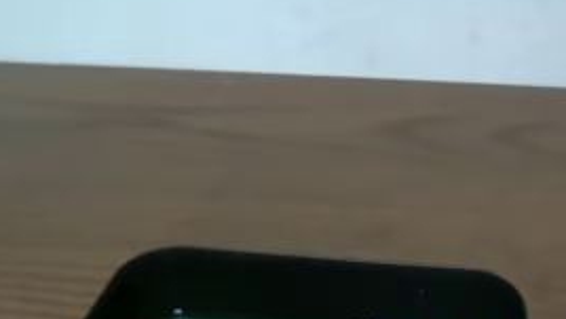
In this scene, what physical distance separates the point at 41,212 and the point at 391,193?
0.721 feet

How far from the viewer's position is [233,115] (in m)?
0.562

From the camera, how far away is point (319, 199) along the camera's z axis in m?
0.448

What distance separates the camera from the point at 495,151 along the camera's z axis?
49.2cm

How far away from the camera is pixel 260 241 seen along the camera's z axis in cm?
41.3

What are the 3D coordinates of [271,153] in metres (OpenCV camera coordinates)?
(-0.006, -0.004, 0.506)

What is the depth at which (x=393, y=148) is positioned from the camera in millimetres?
500

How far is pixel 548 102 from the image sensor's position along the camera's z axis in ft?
1.823

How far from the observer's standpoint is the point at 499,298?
0.986ft

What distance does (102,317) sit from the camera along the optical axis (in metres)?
0.312

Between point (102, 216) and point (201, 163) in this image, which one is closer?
point (102, 216)

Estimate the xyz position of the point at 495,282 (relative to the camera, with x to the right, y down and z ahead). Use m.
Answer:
(0.096, 0.056, 0.300)

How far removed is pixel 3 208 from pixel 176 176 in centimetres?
10.6

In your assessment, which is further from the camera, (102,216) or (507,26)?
(507,26)

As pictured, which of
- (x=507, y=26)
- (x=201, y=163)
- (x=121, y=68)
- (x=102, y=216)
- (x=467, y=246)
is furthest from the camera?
(x=121, y=68)

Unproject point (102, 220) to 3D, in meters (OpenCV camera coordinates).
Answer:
(-0.107, 0.038, 0.442)

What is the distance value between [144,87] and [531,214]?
0.353 m

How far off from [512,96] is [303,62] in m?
0.184

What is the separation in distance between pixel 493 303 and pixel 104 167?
299mm

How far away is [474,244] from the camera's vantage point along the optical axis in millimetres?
396

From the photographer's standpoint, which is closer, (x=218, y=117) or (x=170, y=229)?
(x=170, y=229)

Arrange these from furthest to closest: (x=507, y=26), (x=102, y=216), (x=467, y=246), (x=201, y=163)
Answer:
(x=507, y=26)
(x=201, y=163)
(x=102, y=216)
(x=467, y=246)

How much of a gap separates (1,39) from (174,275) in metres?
0.389
